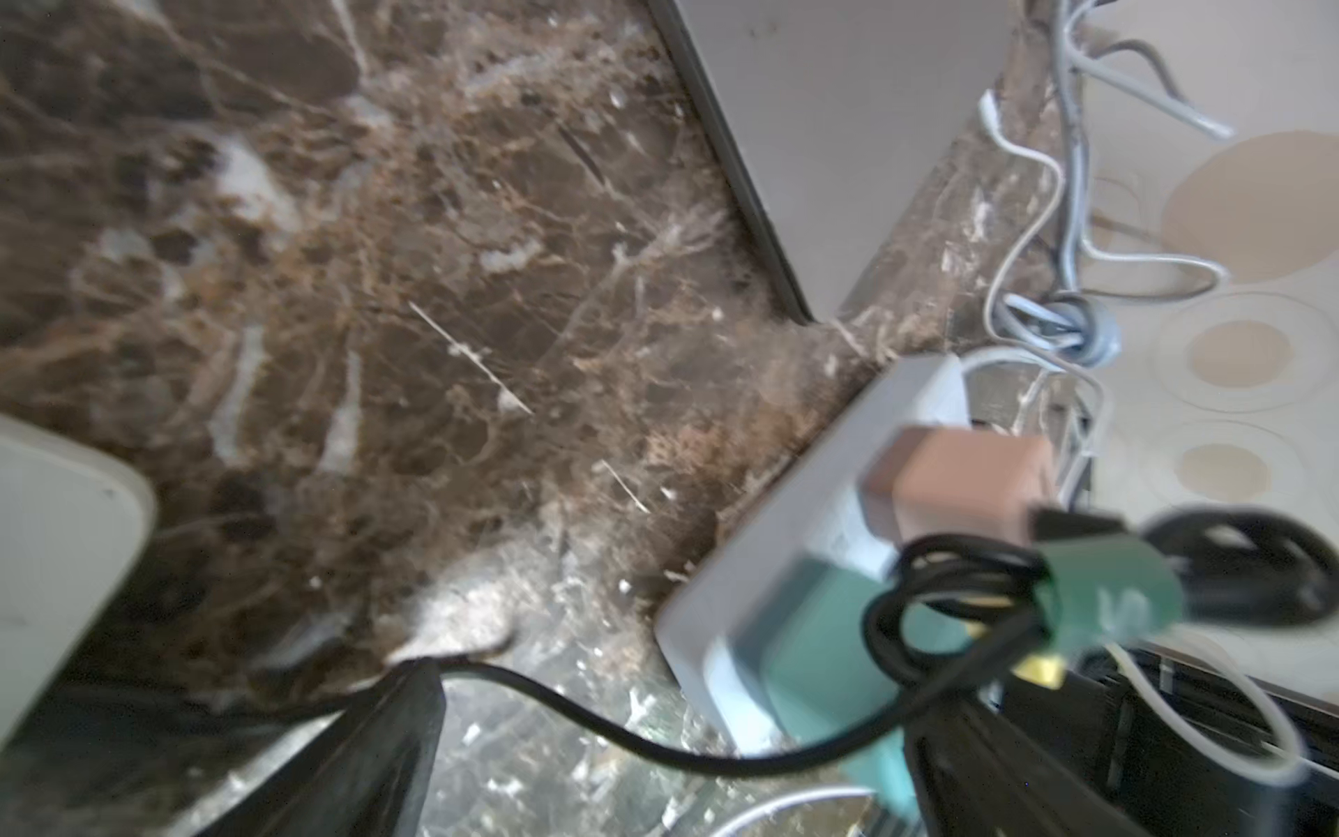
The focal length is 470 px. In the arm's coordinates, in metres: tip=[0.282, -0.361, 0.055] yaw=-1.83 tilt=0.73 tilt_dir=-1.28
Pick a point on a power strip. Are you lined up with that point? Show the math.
Power strip: pixel (783, 499)
Going straight down, the gripper lands at: (566, 596)
Gap right in the image ≈ 0.079 m
Gap up in the image ≈ 0.015 m
Image right, in the arm's axes = (cos(yaw), sin(yaw)) = (cos(-1.83), sin(-1.83)) = (-0.256, -0.967)
Image up, in the arm's axes = (-sin(yaw), cos(yaw)) = (0.967, -0.256)
Move = gap right × image right + gap up × image up = 0.079 × (-0.256, -0.967) + 0.015 × (0.967, -0.256) = (-0.006, -0.080) m
Target = tip + move = (0.282, -0.361) + (-0.006, -0.080) = (0.276, -0.441) m
Length of the move = √((-0.006)² + (-0.080)²) = 0.080 m
Lined up (within 0.02 m)? 0.080 ≥ 0.02, so no
